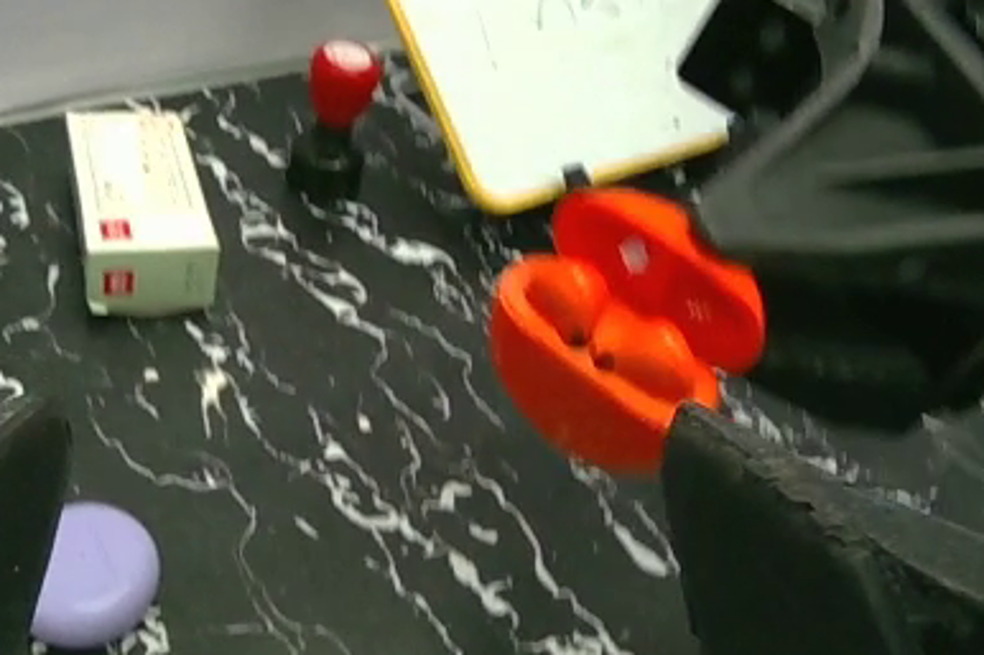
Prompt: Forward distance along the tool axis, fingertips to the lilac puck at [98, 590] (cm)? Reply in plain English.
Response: The fingertips would draw level with the lilac puck at [98, 590] after a forward move of 5.2 centimetres.

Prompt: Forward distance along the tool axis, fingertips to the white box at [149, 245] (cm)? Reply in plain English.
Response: The fingertips would draw level with the white box at [149, 245] after a forward move of 20.4 centimetres.

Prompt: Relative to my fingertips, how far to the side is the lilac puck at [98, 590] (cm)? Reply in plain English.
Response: The lateral move that lines the hand up with the lilac puck at [98, 590] is 8.5 centimetres left.

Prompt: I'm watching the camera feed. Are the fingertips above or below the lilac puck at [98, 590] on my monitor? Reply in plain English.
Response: The fingertips appear above the lilac puck at [98, 590] in the image.

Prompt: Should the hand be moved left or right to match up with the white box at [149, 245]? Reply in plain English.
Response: In this image, the white box at [149, 245] sits on the gripper's left.

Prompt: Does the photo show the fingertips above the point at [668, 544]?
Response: Yes.

